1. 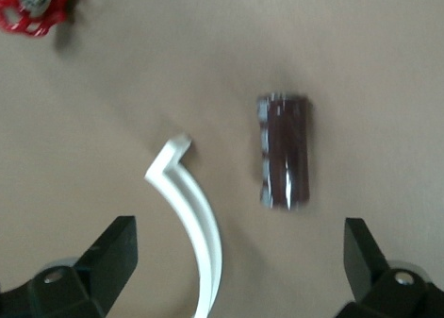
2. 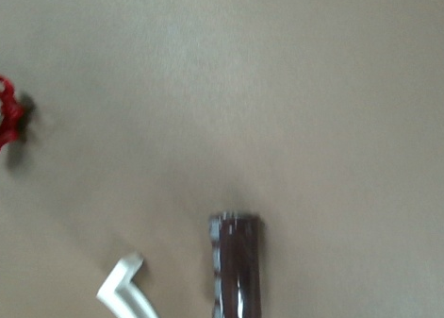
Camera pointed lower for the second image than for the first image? No.
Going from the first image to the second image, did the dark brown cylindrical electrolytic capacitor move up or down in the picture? Down.
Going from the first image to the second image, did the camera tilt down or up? Up.
